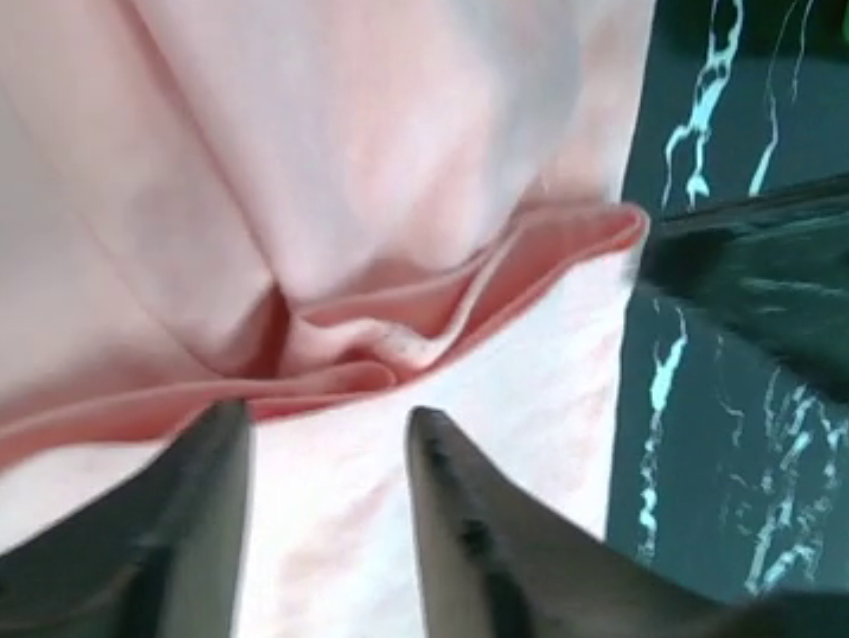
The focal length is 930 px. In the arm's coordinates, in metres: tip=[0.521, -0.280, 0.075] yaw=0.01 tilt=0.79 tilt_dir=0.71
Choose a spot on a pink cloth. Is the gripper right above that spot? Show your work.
Pink cloth: at (60, 88)
Spot straight below the gripper: (179, 323)
Offset right in the picture ≈ -0.019 m
Offset up in the picture ≈ 0.048 m
Picture right, in the arm's axes = (cos(yaw), sin(yaw)) = (cos(0.01), sin(0.01)) = (1.000, 0.010)
Picture up, in the arm's axes = (-sin(yaw), cos(yaw)) = (-0.010, 1.000)
Move = offset right × picture right + offset up × picture up = -0.019 × (1.000, 0.010) + 0.048 × (-0.010, 1.000) = (-0.019, 0.048) m
New position = tip + move = (0.521, -0.280) + (-0.019, 0.048) = (0.502, -0.232) m
Distance to move = √((-0.019)² + 0.048²) = 0.052 m
Lined up (within 0.02 m)? 0.052 ≥ 0.02, so no
